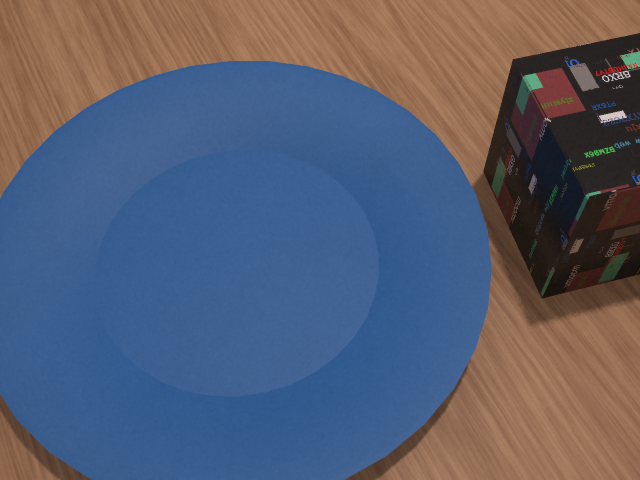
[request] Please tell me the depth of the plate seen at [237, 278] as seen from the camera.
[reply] ~35.0 centimetres
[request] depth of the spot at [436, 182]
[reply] ~36.3 centimetres
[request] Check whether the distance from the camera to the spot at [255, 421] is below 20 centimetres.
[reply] no
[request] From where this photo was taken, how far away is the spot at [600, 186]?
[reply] ~28.7 centimetres
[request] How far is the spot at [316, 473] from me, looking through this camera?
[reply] ~29.4 centimetres
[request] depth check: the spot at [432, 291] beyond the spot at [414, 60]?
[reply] no
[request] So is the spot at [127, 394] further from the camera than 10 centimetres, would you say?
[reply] yes
